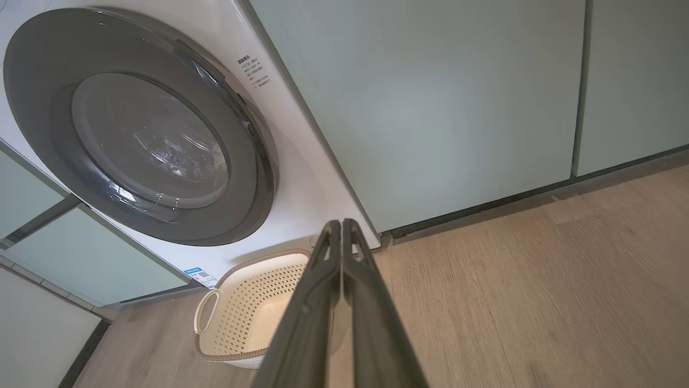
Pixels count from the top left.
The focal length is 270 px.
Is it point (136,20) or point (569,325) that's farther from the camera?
Point (569,325)
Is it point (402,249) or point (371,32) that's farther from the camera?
Point (402,249)
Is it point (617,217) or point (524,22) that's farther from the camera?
Point (617,217)
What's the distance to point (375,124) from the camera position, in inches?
18.2 inches
